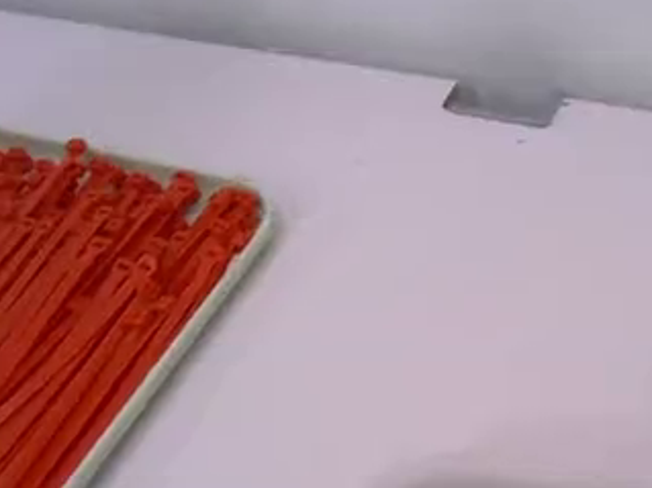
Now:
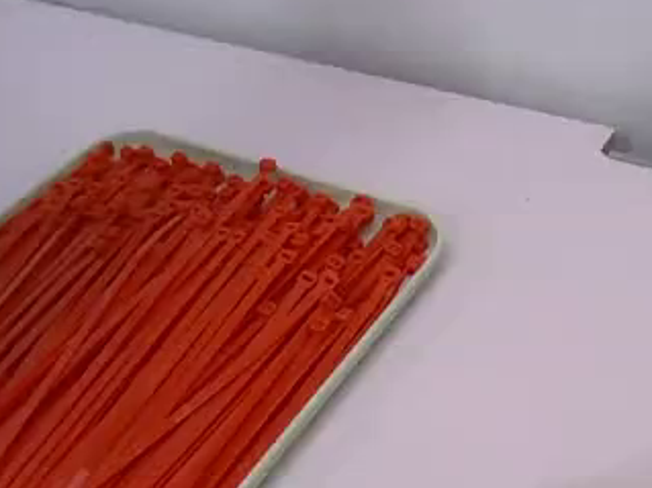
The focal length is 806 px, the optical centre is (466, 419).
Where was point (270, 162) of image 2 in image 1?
[79, 142]
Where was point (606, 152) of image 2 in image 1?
[447, 106]
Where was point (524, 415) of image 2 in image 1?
[365, 392]
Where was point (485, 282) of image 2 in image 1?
[321, 254]
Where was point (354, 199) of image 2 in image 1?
[174, 175]
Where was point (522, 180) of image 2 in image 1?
[358, 142]
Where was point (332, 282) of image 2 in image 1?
[149, 269]
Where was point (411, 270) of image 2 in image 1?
[238, 248]
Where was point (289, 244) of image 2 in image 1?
[102, 230]
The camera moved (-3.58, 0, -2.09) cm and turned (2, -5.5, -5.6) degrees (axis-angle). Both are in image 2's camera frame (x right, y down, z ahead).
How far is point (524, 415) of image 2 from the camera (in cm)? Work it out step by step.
Same point in image 1: (365, 392)
Lens distortion: small
Corrected for the turn = (365, 392) rotated by (-2, 5.5, 5.6) degrees = (445, 414)
Shift in x = 445 - 524 = -79 px
Pixels from centre = 445 - 466 = -21 px
Depth = (focal length * move right - pixels from centre * move ahead) / shift = (806 * (-3.58) - (-21) * (-2.09)) / (-79) = (-2885.48 - 43.89) / (-79) = -2929.37 / (-79) = 37.1 cm
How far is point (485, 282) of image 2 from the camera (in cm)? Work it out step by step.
Same point in image 1: (321, 254)
Lens distortion: small
Corrected for the turn = (321, 254) rotated by (-2, 5.5, 5.6) degrees = (415, 275)
Shift in x = 415 - 485 = -70 px
Pixels from centre = 415 - 466 = -51 px
Depth = (focal length * move right - pixels from centre * move ahead) / shift = (806 * (-3.58) - (-51) * (-2.09)) / (-70) = (-2885.48 - 106.59) / (-70) = -2992.07 / (-70) = 42.7 cm
